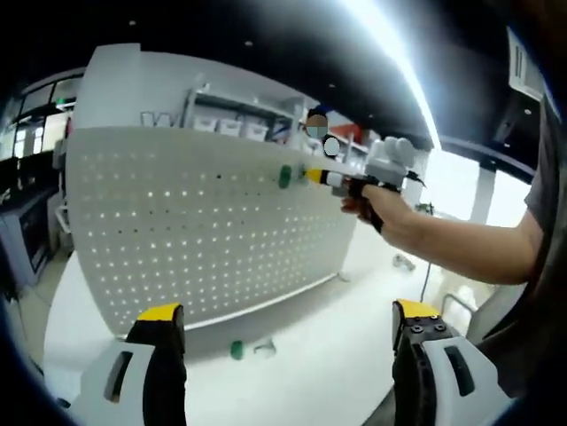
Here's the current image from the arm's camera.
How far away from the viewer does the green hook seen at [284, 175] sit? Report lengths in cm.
34.7cm

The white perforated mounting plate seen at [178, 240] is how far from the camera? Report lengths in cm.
25.4cm

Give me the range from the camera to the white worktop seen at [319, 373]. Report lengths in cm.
26.5cm

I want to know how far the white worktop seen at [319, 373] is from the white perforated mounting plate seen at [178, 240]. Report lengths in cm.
34.8cm

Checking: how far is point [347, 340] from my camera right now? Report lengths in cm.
35.5cm

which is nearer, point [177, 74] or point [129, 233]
point [129, 233]

